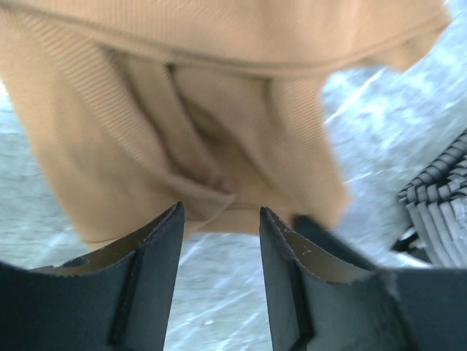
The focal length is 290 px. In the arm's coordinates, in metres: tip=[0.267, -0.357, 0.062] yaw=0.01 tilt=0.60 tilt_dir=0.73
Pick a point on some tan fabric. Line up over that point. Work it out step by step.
Tan fabric: pixel (155, 104)
Where the gripper would land: (204, 189)
Offset right in the picture ≈ -0.020 m
Offset up in the picture ≈ 0.051 m
Picture right, in the arm's axes = (cos(yaw), sin(yaw)) = (cos(0.01), sin(0.01)) = (1.000, 0.010)
Picture up, in the arm's axes = (-sin(yaw), cos(yaw)) = (-0.010, 1.000)
Move = offset right · picture right + offset up · picture up = -0.020 · (1.000, 0.010) + 0.051 · (-0.010, 1.000) = (-0.021, 0.051) m
New position = tip + move = (0.267, -0.357) + (-0.021, 0.051) = (0.246, -0.306) m
Distance to move = √((-0.021)² + 0.051²) = 0.055 m
Lined up before moving (within 0.02 m)? 0.055 ≥ 0.02, so no
